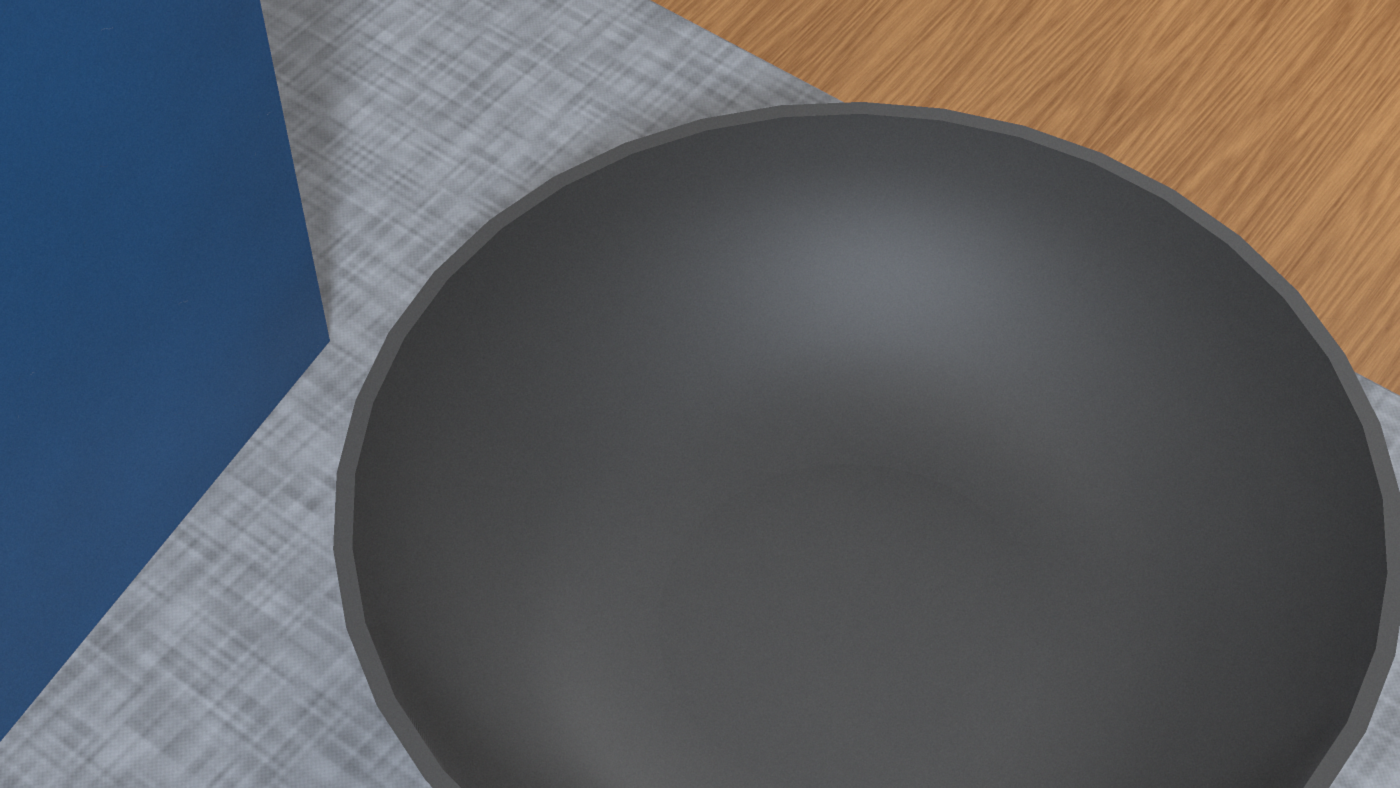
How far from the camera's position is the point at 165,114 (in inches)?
14.79

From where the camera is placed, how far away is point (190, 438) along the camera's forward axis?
1.391ft

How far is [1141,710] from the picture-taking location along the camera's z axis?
40.0cm

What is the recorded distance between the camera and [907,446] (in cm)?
43.7

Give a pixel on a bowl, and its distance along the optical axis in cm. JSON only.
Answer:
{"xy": [866, 478], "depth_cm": 43.3}

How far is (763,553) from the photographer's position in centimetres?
42.3

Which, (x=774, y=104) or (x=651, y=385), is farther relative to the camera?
(x=774, y=104)

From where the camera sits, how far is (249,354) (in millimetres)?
431

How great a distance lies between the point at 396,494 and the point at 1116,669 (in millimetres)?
126

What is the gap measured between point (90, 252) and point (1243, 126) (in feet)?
4.73

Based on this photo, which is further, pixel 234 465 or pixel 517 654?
pixel 234 465

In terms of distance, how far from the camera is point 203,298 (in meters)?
0.41

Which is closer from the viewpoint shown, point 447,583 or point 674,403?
point 447,583

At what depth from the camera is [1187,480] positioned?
41.9 cm

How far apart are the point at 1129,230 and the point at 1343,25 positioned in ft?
4.71

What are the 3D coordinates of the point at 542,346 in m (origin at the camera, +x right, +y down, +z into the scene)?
(-0.028, -0.008, 0.427)

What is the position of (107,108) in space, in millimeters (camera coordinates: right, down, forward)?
(-90, -43, 361)

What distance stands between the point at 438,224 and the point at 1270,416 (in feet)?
0.55
